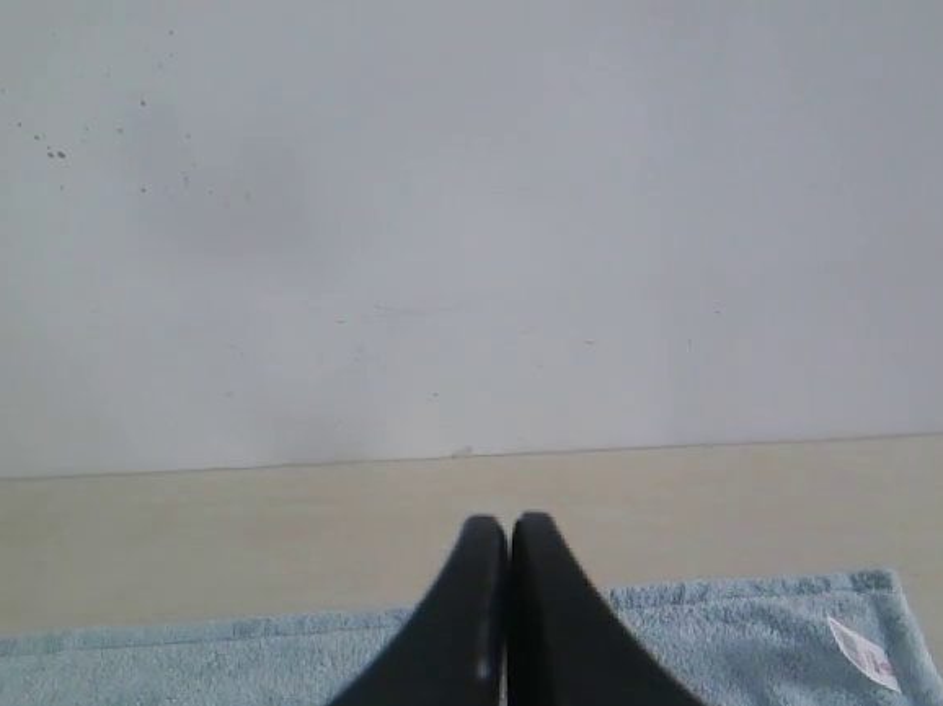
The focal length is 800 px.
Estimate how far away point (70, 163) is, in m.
0.656
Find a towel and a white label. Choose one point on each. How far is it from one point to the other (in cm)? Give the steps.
Towel: pixel (730, 669), depth: about 47.7 cm
White label: pixel (862, 651), depth: about 47.3 cm
Difference in the image plane: about 7.7 cm
Depth difference = 47.7 - 47.3 = 0.4 cm
Total distance = sqrt(difference in the image plane^2 + depth difference^2) = sqrt(7.7^2 + 0.4^2) = 7.7 cm
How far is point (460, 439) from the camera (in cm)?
73.1
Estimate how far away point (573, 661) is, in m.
0.078
